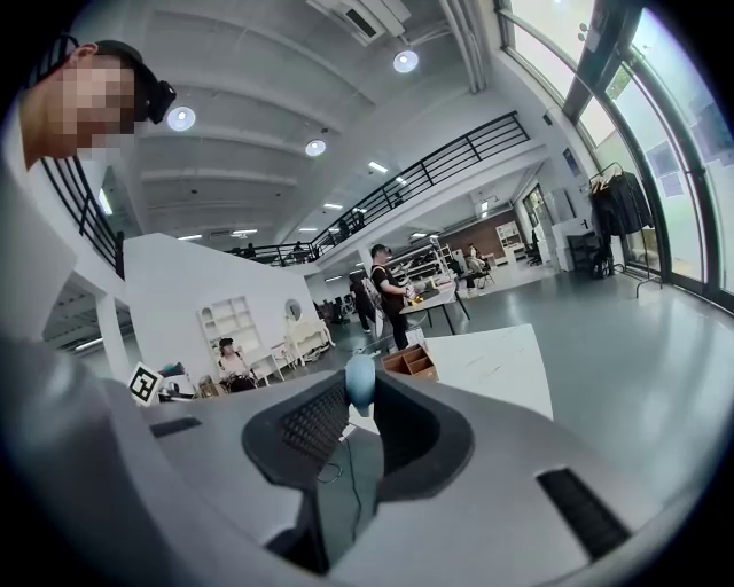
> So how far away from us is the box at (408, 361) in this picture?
I'd estimate 730 millimeters.
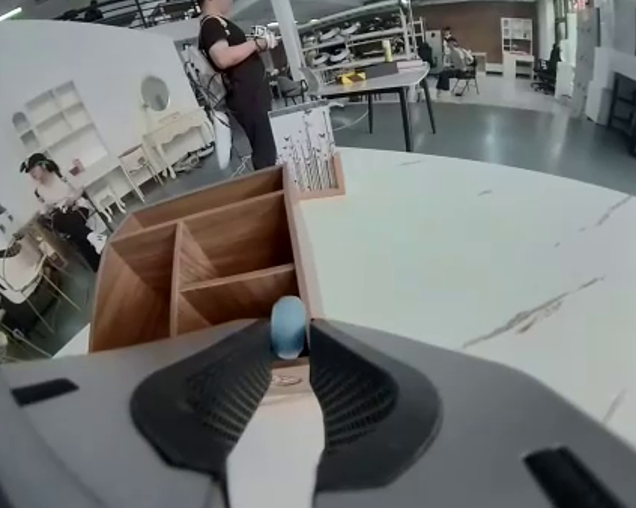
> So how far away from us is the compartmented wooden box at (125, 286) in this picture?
I'd estimate 188 millimeters.
